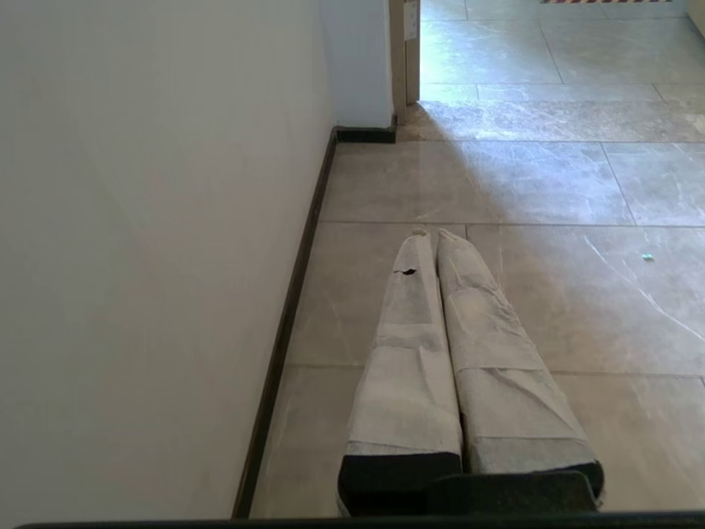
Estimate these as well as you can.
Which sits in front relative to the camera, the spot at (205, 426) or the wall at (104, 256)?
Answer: wall at (104, 256)
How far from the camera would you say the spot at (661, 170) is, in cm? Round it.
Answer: 124
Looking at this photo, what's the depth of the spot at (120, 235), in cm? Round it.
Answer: 45
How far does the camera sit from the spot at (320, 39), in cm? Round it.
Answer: 122
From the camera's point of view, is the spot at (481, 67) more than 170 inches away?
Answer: no
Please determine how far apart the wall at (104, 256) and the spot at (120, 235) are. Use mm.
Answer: 28
